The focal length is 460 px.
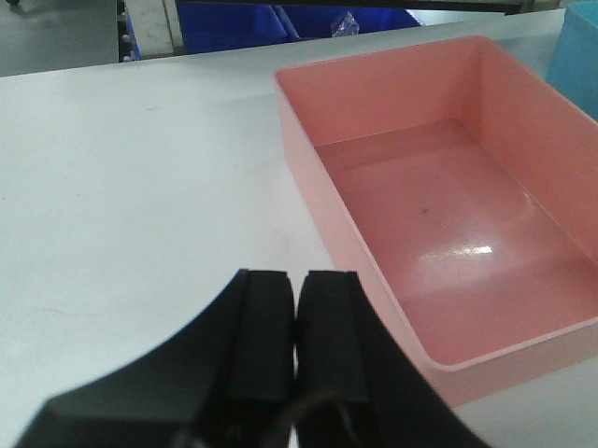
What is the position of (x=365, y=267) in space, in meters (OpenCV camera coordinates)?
(0.049, 0.041, 0.292)

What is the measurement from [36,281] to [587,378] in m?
0.438

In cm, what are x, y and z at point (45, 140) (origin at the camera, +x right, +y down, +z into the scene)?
(-26.9, -6.9, 51.4)

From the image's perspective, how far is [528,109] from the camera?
0.433m

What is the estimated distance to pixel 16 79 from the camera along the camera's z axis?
1.931 ft

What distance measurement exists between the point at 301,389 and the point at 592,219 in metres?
0.407

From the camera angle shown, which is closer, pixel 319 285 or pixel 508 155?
pixel 319 285

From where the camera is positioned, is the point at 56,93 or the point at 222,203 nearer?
the point at 222,203

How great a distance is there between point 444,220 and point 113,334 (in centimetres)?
30.1

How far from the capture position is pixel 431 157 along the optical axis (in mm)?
491

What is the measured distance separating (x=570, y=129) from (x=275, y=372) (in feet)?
1.337

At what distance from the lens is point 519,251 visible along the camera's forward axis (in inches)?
15.97

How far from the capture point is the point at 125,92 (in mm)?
566

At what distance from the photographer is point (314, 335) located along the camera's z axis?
0.083 meters

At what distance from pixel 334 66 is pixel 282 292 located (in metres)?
0.370

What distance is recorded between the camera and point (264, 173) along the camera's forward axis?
1.588 ft

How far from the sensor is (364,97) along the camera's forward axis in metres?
0.474

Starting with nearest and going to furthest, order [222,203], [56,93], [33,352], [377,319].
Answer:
[377,319], [33,352], [222,203], [56,93]

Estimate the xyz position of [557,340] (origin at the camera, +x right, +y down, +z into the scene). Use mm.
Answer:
(149, 76, 256)

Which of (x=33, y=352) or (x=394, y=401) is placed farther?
(x=33, y=352)

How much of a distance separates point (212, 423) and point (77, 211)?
42.7cm

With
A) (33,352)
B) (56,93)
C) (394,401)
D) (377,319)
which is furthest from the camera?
(56,93)

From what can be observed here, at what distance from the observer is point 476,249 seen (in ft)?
1.337
